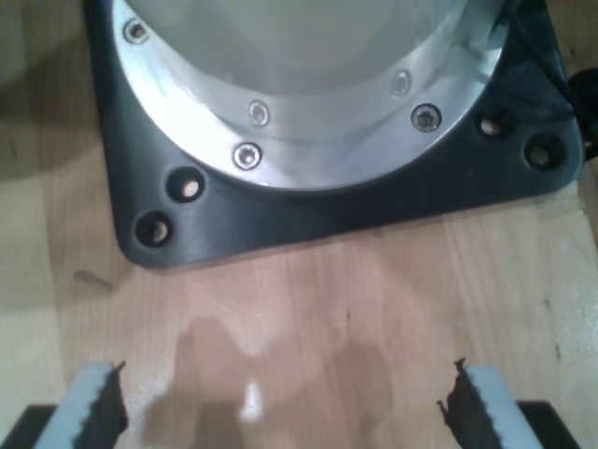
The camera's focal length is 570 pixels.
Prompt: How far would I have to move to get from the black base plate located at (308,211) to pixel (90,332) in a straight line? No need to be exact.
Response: Roughly 79 mm.

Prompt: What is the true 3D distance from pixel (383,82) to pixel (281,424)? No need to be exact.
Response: Roughly 103 mm.

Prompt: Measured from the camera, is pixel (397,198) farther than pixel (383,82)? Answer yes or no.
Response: Yes.

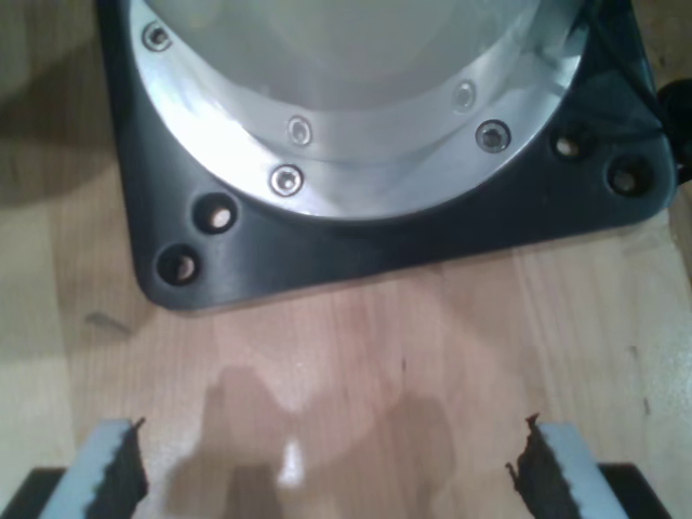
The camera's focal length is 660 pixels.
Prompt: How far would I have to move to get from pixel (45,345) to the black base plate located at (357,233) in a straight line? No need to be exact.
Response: Roughly 92 mm.

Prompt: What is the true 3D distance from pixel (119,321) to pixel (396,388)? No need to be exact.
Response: Roughly 79 mm.

